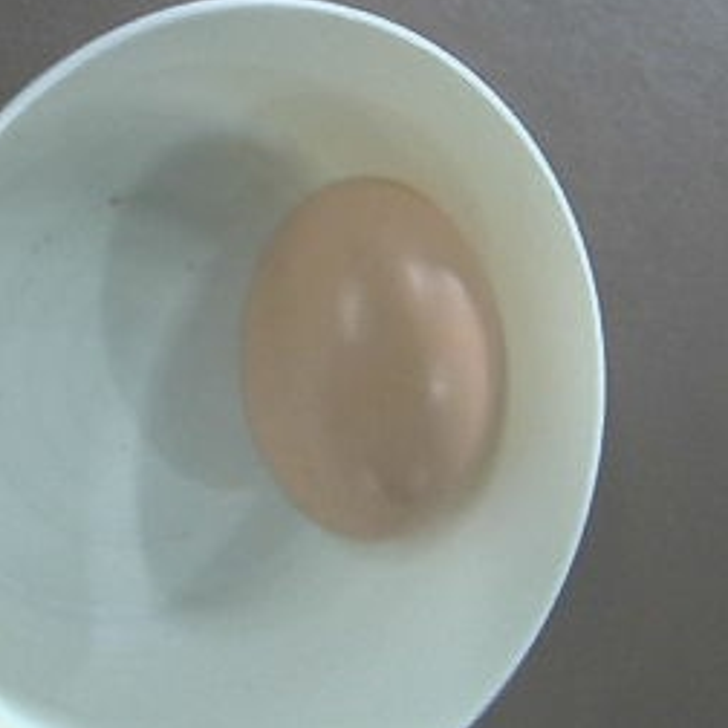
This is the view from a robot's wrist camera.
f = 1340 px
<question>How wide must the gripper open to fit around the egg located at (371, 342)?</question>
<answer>0.041 m</answer>
